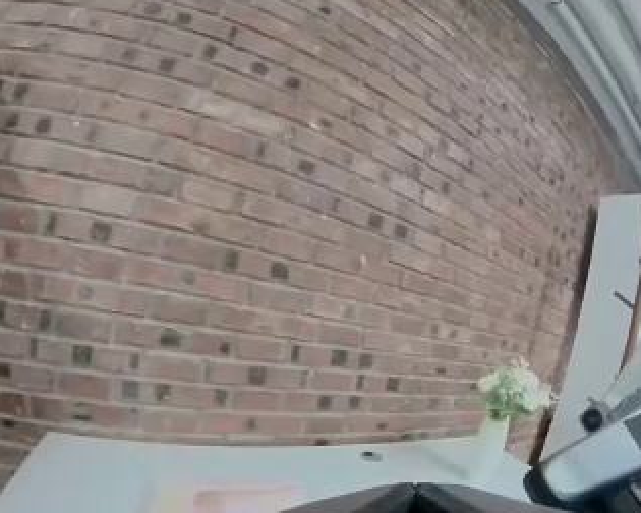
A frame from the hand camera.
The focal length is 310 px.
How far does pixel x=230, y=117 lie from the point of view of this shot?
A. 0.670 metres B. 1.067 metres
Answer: A
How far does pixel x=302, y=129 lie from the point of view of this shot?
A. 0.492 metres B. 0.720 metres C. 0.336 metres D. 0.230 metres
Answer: B
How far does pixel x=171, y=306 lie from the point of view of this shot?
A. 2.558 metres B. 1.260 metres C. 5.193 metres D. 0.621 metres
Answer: D
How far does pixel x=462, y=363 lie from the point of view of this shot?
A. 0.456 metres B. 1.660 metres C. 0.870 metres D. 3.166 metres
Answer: C
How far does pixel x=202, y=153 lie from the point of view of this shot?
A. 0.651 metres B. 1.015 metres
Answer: A
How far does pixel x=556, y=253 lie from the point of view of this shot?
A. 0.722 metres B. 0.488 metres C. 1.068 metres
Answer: C
